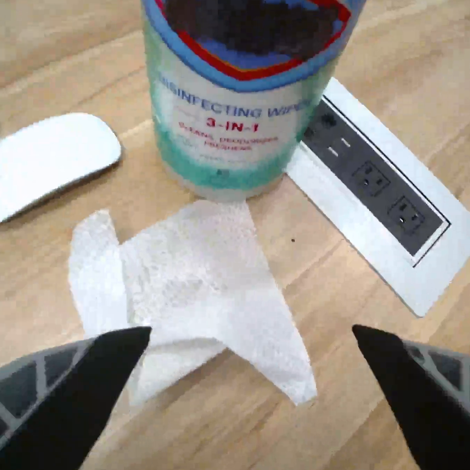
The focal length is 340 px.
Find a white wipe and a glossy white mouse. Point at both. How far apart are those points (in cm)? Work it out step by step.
White wipe: at (199, 283), depth ~ 19.8 cm
Glossy white mouse: at (59, 150), depth ~ 22.5 cm
Gap in the image plane ~ 13.5 cm
Depth gap = 22.5 - 19.8 = 2.7 cm
Straight-line distance = sqrt(gap in the image plane**2 + depth gap**2) = sqrt(13.5**2 + 2.7**2) = 13.8 cm
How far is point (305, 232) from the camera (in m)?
0.256
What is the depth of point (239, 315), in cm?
20.0
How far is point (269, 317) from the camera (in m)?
0.214
